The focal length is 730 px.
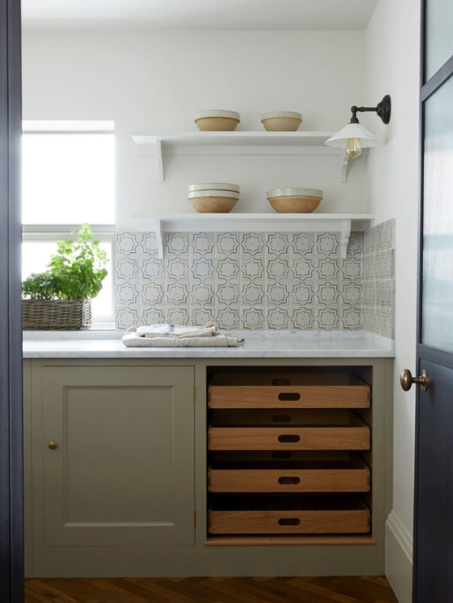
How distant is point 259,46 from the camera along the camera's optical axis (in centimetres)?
357

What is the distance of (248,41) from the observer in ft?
11.7

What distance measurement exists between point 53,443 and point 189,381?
59cm

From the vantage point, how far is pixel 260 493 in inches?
131

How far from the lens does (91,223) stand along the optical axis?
3.78 meters

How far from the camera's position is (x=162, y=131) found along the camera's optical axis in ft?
11.6

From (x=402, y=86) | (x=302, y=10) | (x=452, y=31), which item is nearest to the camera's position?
(x=452, y=31)

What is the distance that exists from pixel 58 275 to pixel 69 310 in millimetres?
178

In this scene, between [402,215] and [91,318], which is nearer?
[402,215]

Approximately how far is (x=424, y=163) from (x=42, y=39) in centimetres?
233

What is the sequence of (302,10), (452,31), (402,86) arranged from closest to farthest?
(452,31) → (402,86) → (302,10)

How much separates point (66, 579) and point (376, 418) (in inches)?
54.2

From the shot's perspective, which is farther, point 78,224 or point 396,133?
point 78,224

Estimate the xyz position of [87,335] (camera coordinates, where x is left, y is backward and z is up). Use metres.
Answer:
(0.66, -3.54, -0.16)

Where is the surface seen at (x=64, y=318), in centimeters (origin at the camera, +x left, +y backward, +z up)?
(77, -354, -8)

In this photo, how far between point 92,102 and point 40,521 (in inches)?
76.8

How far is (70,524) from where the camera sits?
2.98m

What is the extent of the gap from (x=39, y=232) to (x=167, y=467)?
1.49 m

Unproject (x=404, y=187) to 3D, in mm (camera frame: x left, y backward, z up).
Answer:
(-669, -2727, 429)

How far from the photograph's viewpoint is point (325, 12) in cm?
331

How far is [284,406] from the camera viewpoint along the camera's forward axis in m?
2.97

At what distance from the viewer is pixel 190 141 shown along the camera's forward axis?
11.5 ft

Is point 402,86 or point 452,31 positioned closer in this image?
point 452,31
